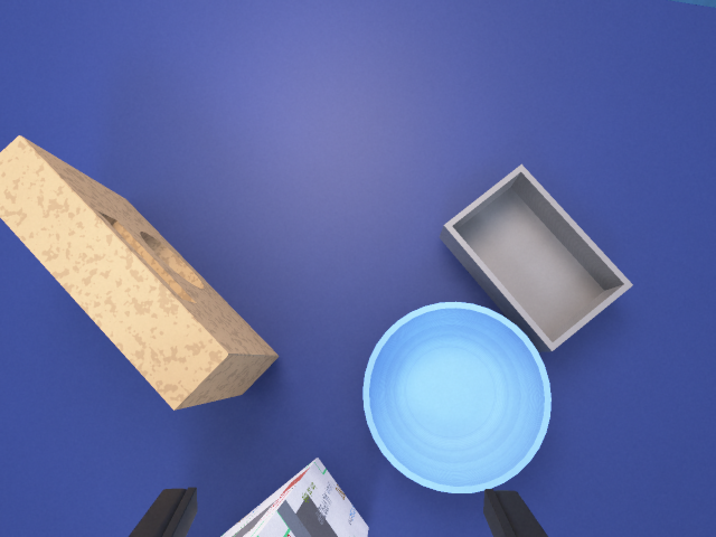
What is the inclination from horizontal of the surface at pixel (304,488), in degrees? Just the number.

90

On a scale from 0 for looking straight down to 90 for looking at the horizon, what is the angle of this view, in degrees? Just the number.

11

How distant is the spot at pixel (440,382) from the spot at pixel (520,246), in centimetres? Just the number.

8.5

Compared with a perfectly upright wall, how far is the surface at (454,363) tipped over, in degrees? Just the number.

90

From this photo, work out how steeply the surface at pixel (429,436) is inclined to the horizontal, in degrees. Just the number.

27

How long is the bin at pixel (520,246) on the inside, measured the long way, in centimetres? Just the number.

7.4

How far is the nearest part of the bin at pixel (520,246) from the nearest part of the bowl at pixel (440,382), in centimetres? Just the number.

0.5

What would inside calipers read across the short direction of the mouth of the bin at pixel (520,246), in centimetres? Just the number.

4.6

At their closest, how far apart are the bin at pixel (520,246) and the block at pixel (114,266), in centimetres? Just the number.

11.0

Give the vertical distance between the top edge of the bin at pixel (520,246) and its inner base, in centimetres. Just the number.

2.3

